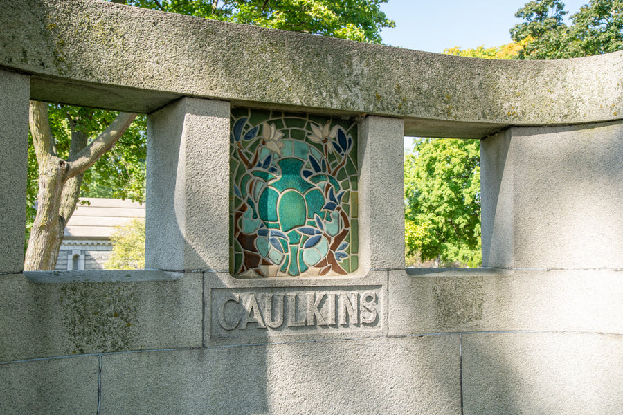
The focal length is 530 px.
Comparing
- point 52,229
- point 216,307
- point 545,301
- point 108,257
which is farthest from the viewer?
point 108,257

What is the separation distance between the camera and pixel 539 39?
75.3ft

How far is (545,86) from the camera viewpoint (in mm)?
4691

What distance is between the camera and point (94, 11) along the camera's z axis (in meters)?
3.52

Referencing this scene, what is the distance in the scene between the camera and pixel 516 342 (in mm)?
4535

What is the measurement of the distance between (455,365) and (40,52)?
153 inches

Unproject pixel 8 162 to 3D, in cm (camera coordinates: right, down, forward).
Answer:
(-188, -28, 326)

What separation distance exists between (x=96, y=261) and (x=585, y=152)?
30.6 meters

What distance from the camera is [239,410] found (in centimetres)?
381

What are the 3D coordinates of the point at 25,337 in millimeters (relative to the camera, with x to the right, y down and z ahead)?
(-1759, 802, 3227)

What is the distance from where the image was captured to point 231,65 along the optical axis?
12.8ft

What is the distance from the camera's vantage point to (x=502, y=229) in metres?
4.80

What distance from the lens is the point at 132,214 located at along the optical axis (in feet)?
106

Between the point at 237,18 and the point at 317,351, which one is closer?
the point at 317,351

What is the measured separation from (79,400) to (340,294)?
6.51 ft

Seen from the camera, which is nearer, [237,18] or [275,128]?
[275,128]

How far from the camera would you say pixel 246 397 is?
382 centimetres

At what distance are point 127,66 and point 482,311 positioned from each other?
3.44m

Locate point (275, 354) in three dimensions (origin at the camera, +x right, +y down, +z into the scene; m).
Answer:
(-0.27, 1.10, 3.93)

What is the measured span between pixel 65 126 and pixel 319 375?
43.2ft

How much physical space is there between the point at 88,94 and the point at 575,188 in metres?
4.07

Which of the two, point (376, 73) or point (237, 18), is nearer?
point (376, 73)

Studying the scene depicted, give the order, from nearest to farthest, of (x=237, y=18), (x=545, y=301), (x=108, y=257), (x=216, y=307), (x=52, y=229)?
(x=216, y=307)
(x=545, y=301)
(x=52, y=229)
(x=237, y=18)
(x=108, y=257)
